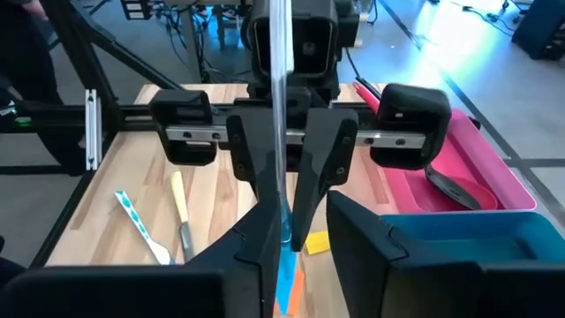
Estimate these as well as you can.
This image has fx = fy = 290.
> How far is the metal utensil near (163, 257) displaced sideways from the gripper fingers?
left: 18.5 centimetres
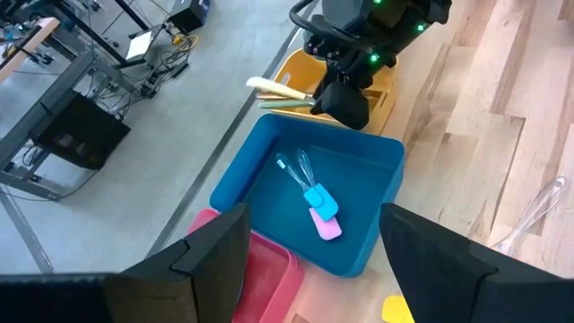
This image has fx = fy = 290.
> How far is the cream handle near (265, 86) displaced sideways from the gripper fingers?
left: 5.2 centimetres
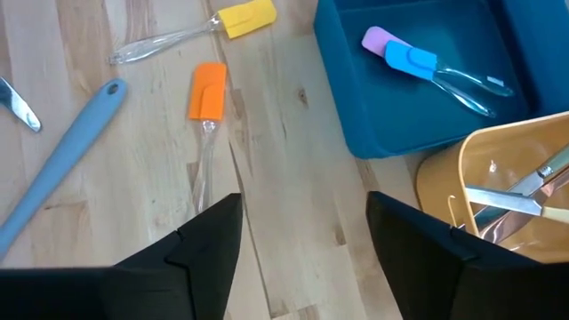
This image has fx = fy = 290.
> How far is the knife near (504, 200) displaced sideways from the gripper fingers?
right: 20.2 centimetres
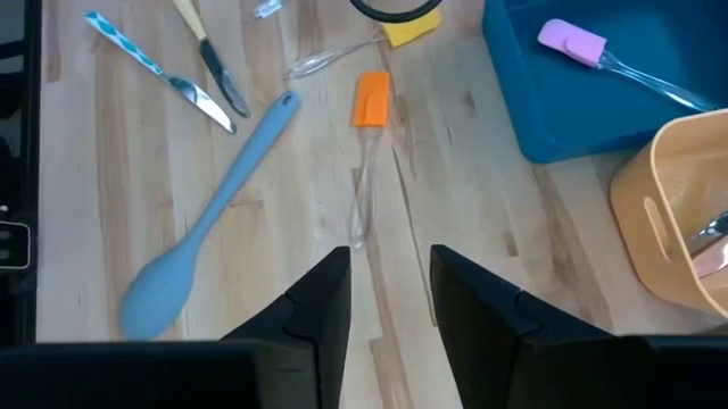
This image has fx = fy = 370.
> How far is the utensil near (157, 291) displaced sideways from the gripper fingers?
left: 19.7 centimetres
